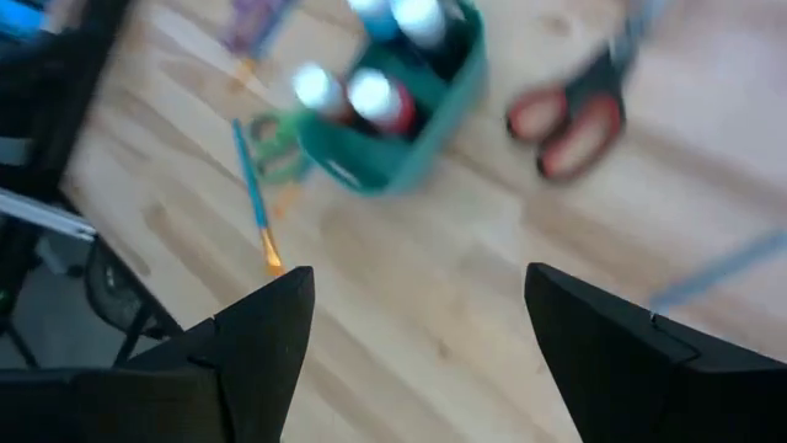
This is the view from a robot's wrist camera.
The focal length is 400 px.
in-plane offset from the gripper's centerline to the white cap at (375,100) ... 2.1cm to the left / 3.7cm up
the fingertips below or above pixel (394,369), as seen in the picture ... above
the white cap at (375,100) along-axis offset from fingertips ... 16.0cm
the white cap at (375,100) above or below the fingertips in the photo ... above
